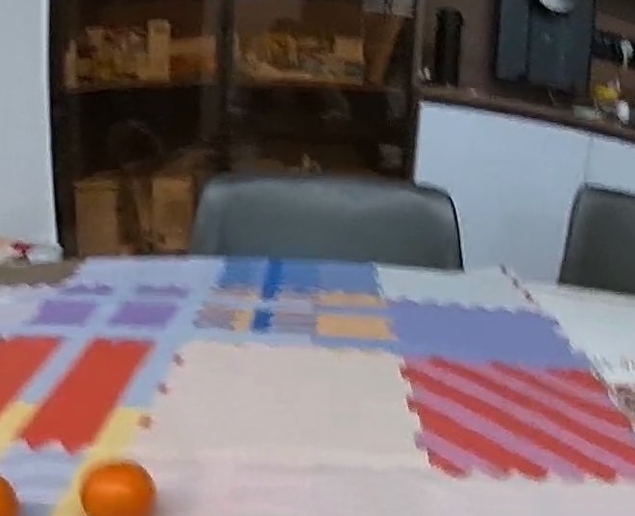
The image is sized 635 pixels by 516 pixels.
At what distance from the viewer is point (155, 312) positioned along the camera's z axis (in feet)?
1.88

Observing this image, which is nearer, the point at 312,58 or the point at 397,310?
the point at 397,310

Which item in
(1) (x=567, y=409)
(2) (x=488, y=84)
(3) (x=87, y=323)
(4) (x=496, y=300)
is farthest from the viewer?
(2) (x=488, y=84)

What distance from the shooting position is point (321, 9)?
133.3 centimetres

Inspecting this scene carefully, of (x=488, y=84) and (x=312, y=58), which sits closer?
(x=312, y=58)

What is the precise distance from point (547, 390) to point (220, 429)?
0.28m

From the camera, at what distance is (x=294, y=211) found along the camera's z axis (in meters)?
0.81

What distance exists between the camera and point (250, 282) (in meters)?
0.68

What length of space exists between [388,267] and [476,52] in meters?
1.05

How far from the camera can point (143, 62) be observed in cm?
135.4

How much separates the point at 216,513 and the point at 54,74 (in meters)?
1.27

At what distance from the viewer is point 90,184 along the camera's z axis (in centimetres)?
141.3

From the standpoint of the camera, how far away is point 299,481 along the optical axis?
0.33m

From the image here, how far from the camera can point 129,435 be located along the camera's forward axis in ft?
1.19

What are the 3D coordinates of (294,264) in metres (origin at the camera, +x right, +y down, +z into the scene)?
(-0.029, 0.008, 0.747)

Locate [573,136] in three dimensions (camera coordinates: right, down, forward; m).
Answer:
(0.550, -0.294, 1.206)

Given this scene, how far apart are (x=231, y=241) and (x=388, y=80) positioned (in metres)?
0.71

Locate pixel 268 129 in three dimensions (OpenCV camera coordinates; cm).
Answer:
(-11.3, -31.6, 141.7)

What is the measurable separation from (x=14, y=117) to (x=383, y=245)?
1.31 meters

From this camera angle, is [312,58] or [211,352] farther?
[312,58]

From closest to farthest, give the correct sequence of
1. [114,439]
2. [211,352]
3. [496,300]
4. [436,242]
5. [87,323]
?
[114,439] < [211,352] < [87,323] < [496,300] < [436,242]

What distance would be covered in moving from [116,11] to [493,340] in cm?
120.6

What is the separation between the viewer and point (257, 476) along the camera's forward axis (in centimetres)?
33.1
